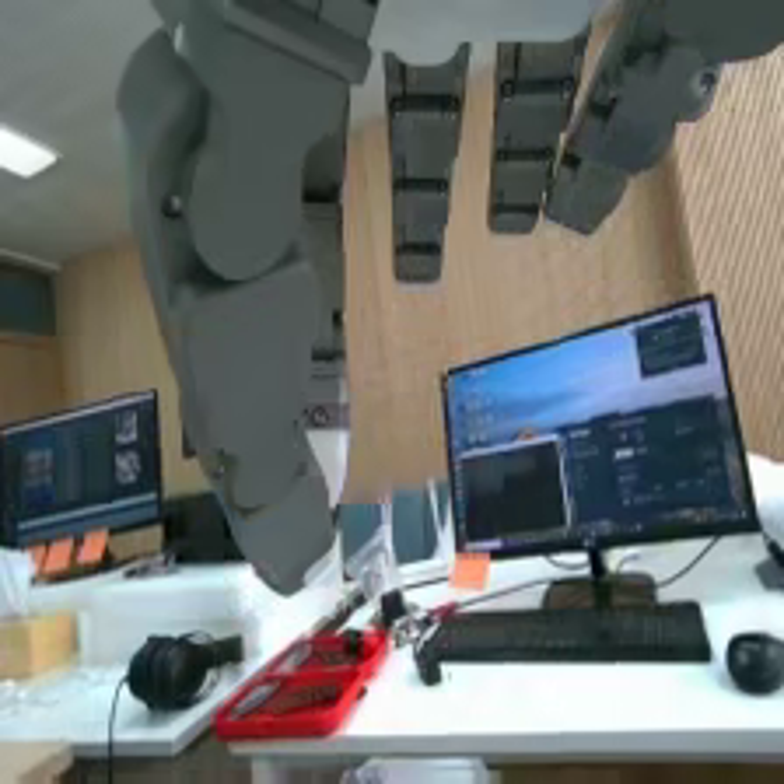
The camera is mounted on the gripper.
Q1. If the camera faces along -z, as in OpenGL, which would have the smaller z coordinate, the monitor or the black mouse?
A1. the monitor

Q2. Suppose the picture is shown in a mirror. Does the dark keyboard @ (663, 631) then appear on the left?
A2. yes

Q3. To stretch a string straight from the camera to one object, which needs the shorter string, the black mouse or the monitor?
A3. the black mouse

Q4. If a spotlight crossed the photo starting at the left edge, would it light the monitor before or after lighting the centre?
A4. after

